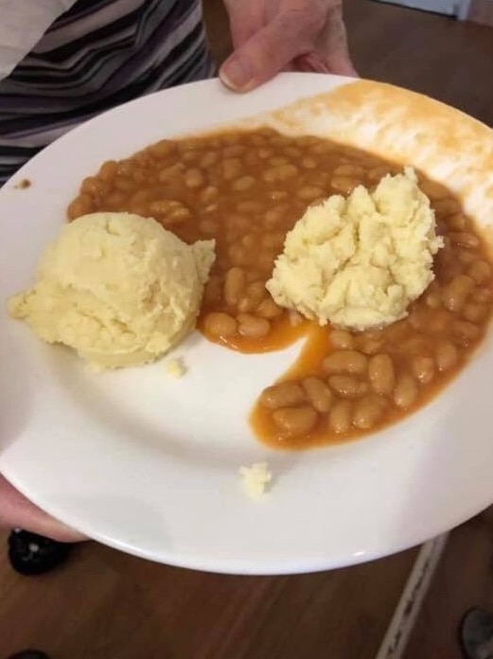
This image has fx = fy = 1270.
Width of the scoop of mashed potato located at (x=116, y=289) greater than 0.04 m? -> yes
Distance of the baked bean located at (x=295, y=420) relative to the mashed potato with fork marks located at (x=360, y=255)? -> Estimated: 0.082 m.
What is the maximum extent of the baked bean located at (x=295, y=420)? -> Around 0.016 m long.
